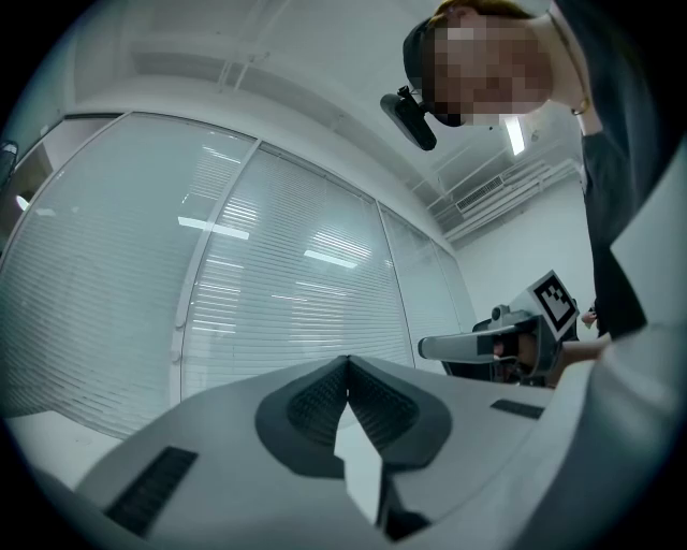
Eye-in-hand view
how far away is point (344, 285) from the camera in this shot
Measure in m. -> 0.787 m.
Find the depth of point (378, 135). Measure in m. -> 1.612 m.
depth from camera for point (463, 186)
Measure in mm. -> 2261 mm.
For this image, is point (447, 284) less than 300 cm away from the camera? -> Yes.
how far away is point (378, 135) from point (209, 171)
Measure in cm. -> 192.8 cm.
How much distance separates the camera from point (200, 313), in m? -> 0.394 m.
